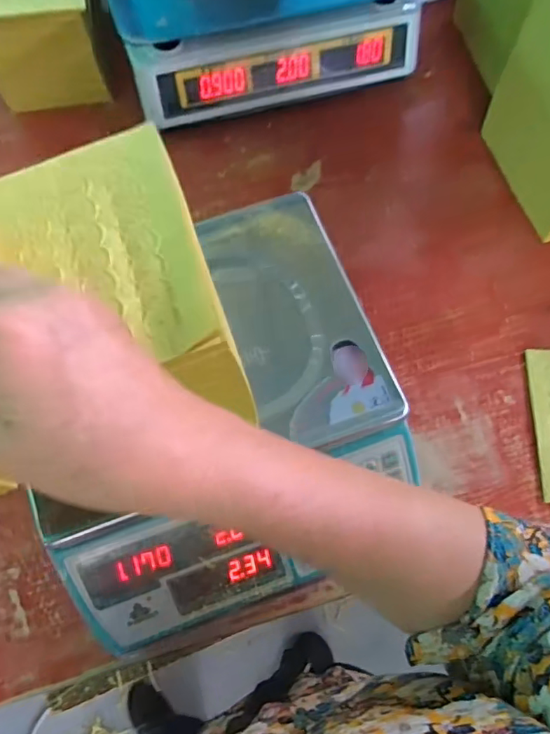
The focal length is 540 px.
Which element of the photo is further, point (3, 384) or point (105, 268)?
point (105, 268)

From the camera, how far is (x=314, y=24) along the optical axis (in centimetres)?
63.9

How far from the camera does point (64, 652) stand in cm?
43.3

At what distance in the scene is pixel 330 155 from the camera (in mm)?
674

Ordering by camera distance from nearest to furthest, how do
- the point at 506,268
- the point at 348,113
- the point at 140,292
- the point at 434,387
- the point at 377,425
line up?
the point at 140,292 → the point at 377,425 → the point at 434,387 → the point at 506,268 → the point at 348,113

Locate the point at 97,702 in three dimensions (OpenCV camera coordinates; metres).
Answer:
(-0.407, 0.768, 1.109)

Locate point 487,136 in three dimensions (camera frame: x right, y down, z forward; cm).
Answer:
(24.2, -24.7, 66.6)

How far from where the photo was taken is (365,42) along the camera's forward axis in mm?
660

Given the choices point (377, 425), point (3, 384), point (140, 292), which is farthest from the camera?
point (377, 425)

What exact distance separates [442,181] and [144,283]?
44.4 centimetres

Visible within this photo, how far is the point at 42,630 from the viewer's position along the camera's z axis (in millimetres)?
441

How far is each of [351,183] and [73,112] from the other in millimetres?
337

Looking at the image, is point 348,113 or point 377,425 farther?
point 348,113

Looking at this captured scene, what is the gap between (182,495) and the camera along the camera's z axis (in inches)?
8.02

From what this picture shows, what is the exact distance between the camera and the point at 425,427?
529mm

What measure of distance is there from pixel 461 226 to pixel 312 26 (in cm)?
25.6

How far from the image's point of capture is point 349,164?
0.67 metres

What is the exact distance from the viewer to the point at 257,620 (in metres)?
0.45

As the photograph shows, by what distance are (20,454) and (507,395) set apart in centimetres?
47.3

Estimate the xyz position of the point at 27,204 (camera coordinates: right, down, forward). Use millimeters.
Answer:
(-155, -95, 369)

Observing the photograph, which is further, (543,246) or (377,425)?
(543,246)

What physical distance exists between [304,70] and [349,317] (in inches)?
13.61

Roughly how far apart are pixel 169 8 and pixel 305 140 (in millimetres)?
181
